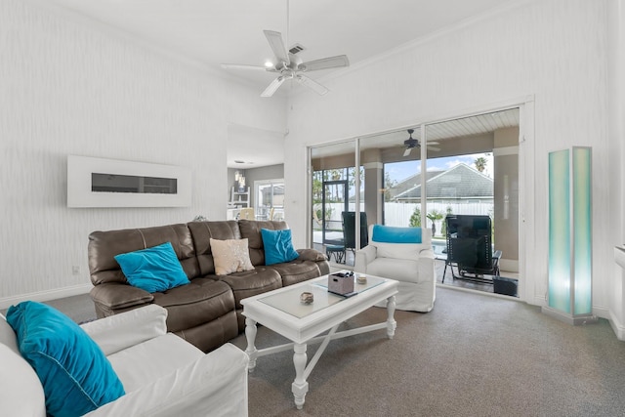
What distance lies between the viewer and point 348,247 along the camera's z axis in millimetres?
5082

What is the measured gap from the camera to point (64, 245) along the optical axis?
349 centimetres

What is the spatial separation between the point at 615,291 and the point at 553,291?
1.44 ft

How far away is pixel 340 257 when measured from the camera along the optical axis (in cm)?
522

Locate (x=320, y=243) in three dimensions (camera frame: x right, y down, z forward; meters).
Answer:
(0.16, 0.69, 5.58)

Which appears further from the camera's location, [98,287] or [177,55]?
[177,55]

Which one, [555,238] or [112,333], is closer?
[112,333]

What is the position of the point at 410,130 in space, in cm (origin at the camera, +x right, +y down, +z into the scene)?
(147, -117, 427)

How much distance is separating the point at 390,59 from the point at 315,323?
13.6 feet

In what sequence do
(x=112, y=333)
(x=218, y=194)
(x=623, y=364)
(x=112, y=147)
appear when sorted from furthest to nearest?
(x=218, y=194)
(x=112, y=147)
(x=623, y=364)
(x=112, y=333)

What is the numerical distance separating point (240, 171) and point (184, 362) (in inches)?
431

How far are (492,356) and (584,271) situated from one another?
1.47 metres

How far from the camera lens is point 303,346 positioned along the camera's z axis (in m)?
1.65

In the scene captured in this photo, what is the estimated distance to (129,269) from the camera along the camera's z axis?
226 cm

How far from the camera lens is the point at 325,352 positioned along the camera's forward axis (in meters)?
2.19

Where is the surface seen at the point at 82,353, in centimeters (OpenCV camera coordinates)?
(-71, 45, 88)

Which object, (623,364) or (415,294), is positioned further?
(415,294)

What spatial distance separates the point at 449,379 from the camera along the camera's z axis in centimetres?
185

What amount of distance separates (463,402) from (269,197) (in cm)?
1001

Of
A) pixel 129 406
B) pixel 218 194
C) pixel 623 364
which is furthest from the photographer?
pixel 218 194

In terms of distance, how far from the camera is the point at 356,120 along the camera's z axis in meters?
4.80

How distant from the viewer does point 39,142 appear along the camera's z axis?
3316mm

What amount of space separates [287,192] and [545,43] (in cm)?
439
